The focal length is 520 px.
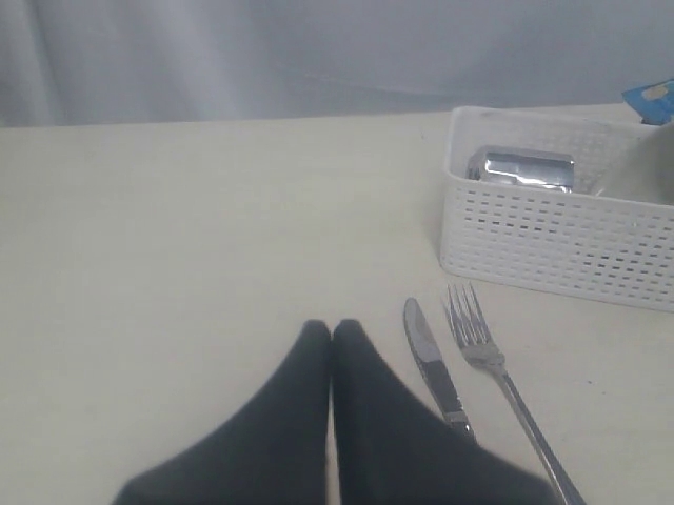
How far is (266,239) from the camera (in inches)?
17.96

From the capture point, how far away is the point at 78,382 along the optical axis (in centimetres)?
33.2

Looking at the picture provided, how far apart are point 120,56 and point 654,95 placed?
2.091 feet

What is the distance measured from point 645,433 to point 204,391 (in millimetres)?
263

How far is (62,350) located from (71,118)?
1.534 feet

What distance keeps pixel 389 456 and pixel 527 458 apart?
267 mm

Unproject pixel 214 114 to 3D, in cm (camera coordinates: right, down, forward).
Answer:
(-17.4, -16.6, 74.9)

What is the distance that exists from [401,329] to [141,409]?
0.175 m

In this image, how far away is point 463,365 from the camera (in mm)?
341

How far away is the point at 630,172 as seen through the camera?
0.414 meters

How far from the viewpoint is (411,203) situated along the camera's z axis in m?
0.505

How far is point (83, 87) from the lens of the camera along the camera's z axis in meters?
0.700

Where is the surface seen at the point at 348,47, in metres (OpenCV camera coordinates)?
(0.019, -0.260, 0.745)

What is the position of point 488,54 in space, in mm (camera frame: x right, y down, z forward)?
(228, -261, 778)

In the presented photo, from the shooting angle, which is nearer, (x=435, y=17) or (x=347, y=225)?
(x=347, y=225)

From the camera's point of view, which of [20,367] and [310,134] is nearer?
[20,367]

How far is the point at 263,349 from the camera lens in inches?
13.85

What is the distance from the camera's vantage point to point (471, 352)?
1.141 ft

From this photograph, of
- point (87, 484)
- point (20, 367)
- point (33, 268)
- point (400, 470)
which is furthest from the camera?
point (33, 268)

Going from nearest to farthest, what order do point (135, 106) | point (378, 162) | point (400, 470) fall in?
point (400, 470), point (378, 162), point (135, 106)

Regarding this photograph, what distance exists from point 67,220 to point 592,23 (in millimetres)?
740

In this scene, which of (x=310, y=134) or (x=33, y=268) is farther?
(x=310, y=134)

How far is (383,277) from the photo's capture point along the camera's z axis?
1.353 feet
